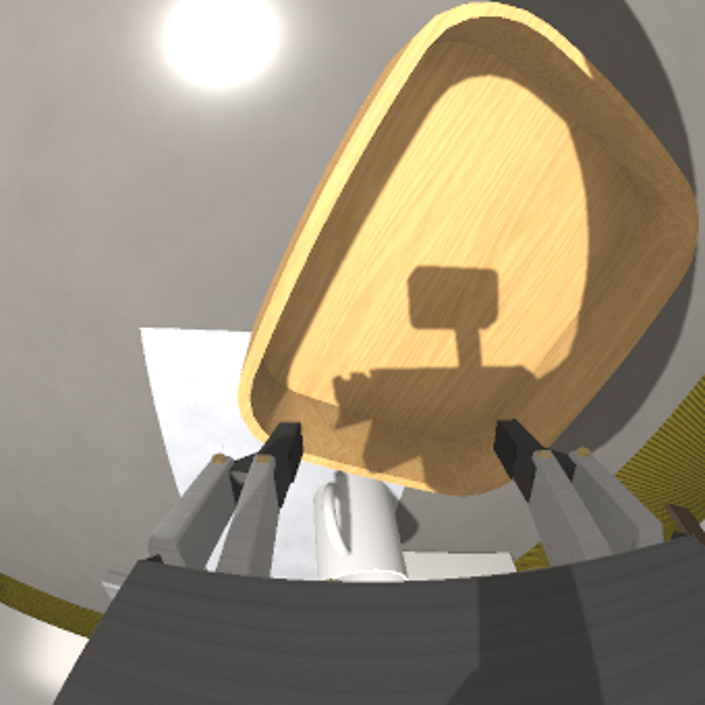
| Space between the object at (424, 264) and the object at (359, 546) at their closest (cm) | 4.7 |
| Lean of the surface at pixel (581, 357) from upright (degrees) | 0 |
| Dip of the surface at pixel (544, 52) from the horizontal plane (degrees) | 89 |
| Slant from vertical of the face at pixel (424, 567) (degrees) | 0 |
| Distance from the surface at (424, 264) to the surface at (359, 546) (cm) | 22.3 |
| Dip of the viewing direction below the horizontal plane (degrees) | 58 |
